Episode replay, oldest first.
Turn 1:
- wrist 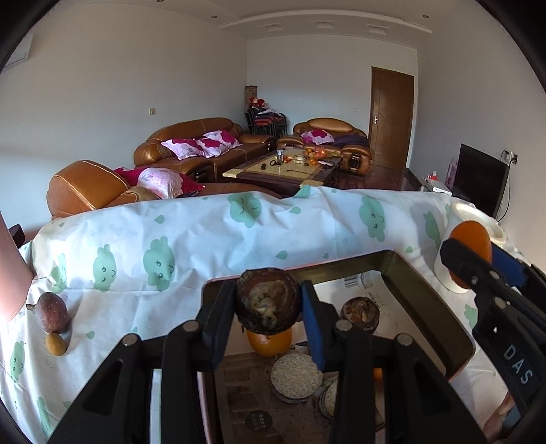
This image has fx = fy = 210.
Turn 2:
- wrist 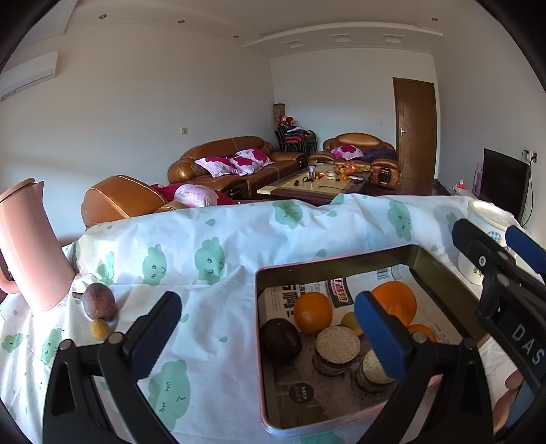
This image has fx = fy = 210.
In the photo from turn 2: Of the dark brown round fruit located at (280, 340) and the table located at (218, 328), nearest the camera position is the dark brown round fruit.
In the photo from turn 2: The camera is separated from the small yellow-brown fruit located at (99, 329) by 0.158 metres.
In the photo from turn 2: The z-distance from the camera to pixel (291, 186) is 1.695 metres.
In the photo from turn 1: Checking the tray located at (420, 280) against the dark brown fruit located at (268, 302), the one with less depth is the dark brown fruit.
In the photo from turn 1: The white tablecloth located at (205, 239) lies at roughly 0.234 metres from the camera.
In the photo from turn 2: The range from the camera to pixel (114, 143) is 1.686 metres.
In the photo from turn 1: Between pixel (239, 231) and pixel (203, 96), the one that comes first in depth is pixel (239, 231).
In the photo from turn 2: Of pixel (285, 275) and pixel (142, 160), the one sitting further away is pixel (142, 160).
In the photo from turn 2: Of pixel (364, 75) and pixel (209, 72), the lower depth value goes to pixel (209, 72).
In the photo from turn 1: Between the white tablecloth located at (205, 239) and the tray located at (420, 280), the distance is 0.235 metres.
